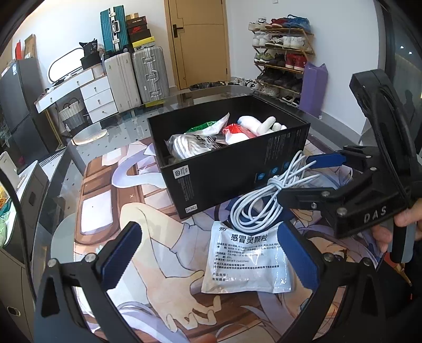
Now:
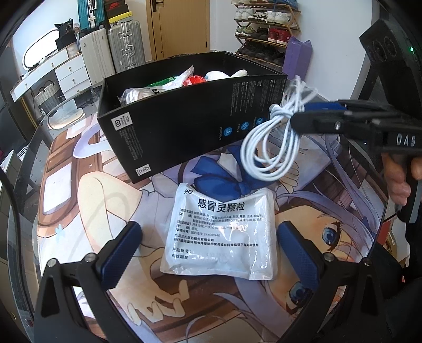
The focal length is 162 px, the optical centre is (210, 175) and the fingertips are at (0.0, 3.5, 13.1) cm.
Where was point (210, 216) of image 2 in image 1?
[241, 246]
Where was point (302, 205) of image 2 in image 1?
[315, 237]
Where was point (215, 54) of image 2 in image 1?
[244, 98]
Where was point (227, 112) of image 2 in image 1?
[262, 161]
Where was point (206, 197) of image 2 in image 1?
[238, 233]
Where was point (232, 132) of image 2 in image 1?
[264, 176]
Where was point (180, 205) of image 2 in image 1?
[217, 239]
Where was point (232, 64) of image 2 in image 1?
[259, 108]
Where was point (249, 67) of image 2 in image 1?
[276, 113]
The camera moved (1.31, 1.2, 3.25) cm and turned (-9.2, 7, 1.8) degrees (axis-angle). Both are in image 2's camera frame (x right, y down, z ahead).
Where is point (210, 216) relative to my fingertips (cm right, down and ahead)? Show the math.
Match in image 1: (241, 246)
Lens distortion: too large to triangulate
Estimated depth ≈ 11.5 cm
Right of the camera = (x - centre x) * depth / focal length = (210 - 210) * 11.5 / 162 = 0.0 cm
Down from the camera = (y - centre y) * depth / focal length = (216 - 175) * 11.5 / 162 = 2.9 cm
From the fingertips = (right, down, depth) - fingertips = (0.0, 2.9, 11.5) - (0.0, 3.5, 13.1) = (0.0, -0.6, -1.6) cm
Between the fingers? yes
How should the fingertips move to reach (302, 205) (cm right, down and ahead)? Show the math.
Match in image 1: (315, 237)
Lens distortion: too large to triangulate
Estimated depth ≈ 12.7 cm
Right of the camera ≈ 8.4 cm
Down from the camera ≈ 2.7 cm
From the fingertips = (right, down, depth) - fingertips = (8.4, 2.7, 12.7) - (0.0, 3.5, 13.1) = (8.4, -0.8, -0.4) cm
Between the fingers? no
